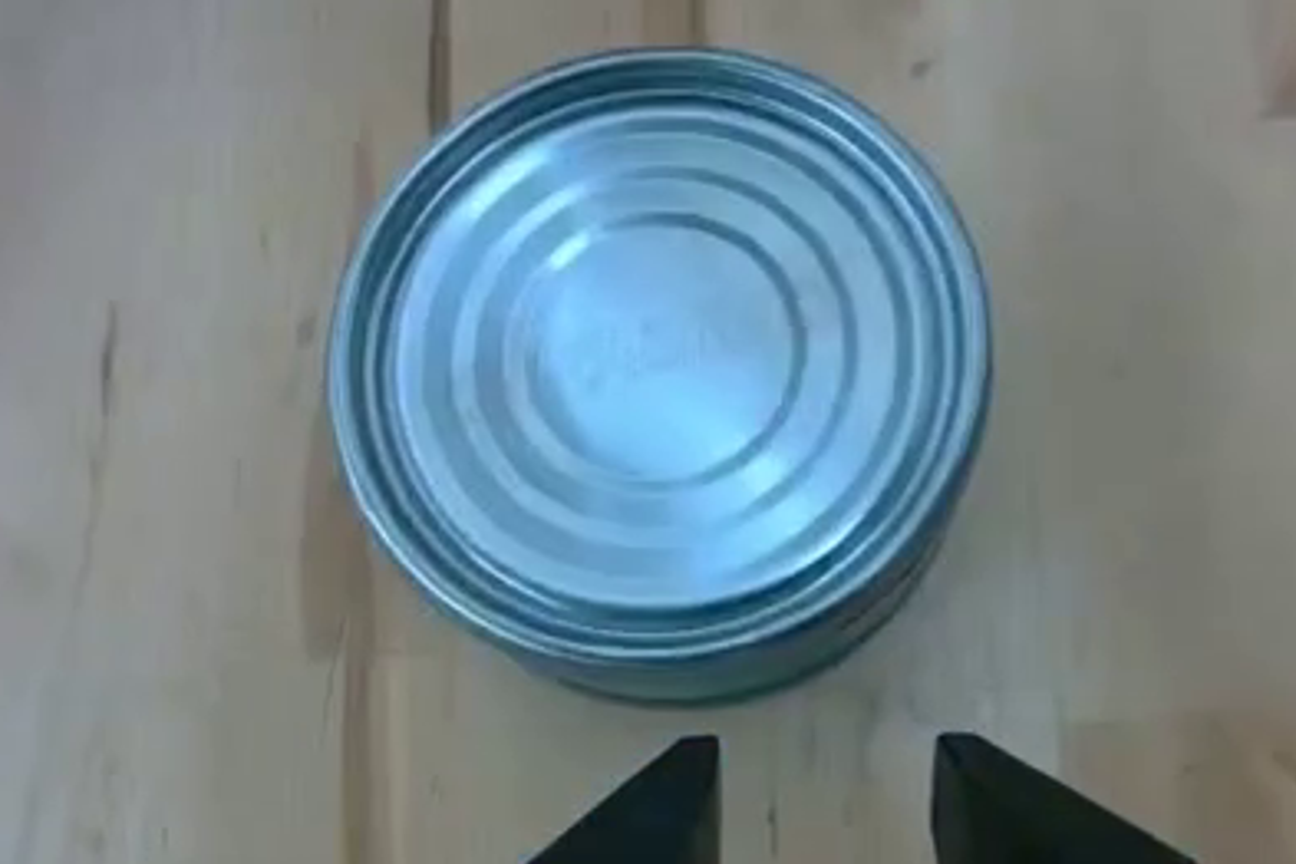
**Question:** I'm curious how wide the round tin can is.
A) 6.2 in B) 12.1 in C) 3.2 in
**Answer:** C)

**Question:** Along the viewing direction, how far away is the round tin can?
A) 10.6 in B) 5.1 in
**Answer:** B)

